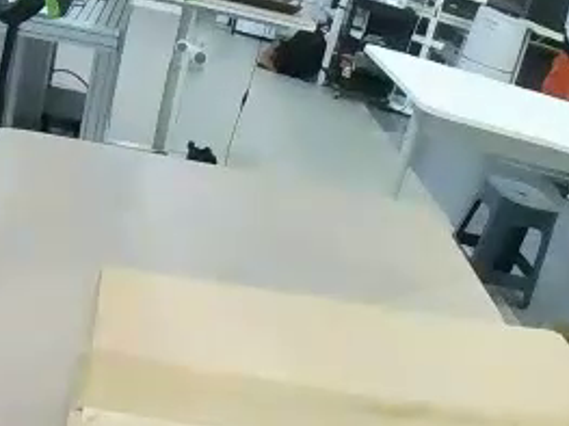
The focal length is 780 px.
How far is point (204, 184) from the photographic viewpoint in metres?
0.916

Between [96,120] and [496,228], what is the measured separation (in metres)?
1.407

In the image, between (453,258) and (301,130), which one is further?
(301,130)

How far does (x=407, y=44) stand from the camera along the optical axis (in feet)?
15.748

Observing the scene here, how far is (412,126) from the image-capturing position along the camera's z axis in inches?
70.07

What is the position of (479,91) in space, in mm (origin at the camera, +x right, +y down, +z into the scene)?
(503, -317, 1974)

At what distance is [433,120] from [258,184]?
795 millimetres

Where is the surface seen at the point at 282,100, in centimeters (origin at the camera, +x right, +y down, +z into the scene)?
(-1.4, -63.8, 440.9)

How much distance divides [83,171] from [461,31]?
4.381m

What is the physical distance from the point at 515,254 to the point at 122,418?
258.5 centimetres

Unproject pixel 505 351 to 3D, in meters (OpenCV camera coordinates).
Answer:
(0.151, 0.094, 0.515)

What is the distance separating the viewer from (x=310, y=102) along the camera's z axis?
451.7 cm

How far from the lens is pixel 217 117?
3698mm

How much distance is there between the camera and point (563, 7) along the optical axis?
20.203 feet

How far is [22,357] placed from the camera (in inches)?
21.47

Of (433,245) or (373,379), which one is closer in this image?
(373,379)

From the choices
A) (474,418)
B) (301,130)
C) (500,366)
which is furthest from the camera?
(301,130)

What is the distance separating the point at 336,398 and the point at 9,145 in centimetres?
60.6

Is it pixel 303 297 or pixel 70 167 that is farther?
pixel 70 167

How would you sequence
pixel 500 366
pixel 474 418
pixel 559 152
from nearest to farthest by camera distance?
pixel 474 418, pixel 500 366, pixel 559 152

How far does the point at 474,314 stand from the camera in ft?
2.606

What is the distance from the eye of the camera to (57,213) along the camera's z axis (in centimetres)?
75.9

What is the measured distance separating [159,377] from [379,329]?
16.5cm
